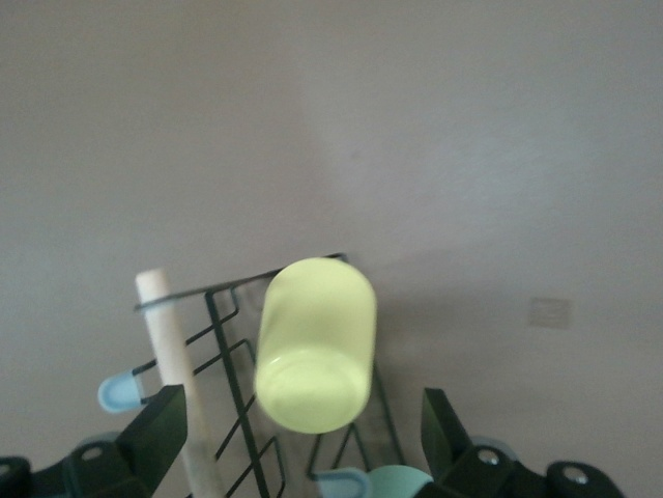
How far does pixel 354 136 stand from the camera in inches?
13.36

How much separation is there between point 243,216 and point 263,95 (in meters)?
0.11

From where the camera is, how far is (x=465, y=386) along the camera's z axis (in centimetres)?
32.7

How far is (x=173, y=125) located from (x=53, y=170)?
0.14m

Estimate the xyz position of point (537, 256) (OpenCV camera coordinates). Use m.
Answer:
(0.160, 0.005, 0.314)

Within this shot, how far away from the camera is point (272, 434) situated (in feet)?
1.17

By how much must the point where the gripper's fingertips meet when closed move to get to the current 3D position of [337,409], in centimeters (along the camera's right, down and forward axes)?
(1.2, 1.7, 3.1)

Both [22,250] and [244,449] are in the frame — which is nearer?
[244,449]

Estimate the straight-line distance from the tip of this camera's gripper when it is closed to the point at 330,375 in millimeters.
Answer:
30

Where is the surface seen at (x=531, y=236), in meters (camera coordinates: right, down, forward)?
(0.156, -0.011, 0.314)

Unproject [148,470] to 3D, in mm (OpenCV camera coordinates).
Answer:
(-56, 66, 119)

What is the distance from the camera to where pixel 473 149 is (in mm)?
321

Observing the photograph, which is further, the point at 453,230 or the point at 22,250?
the point at 22,250

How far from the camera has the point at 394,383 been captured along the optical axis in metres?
0.34

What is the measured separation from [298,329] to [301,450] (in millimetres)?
207

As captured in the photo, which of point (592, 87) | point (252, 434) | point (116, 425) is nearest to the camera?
point (592, 87)

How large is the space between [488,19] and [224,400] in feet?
1.30

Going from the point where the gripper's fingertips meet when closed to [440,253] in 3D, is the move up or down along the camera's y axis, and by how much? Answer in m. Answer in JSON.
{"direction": "up", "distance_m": 0.057}

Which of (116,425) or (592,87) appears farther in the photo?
(116,425)

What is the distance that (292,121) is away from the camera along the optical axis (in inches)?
13.76

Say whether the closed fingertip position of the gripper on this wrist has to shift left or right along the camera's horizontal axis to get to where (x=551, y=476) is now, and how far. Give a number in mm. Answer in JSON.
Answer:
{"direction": "right", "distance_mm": 64}

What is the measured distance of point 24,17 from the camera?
1.312ft

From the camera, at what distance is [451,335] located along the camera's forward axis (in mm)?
328

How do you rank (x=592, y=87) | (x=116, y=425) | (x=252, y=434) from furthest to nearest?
(x=116, y=425) > (x=252, y=434) > (x=592, y=87)

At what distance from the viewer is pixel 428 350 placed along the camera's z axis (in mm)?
332

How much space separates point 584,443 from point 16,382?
535mm

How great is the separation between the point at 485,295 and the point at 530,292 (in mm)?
35
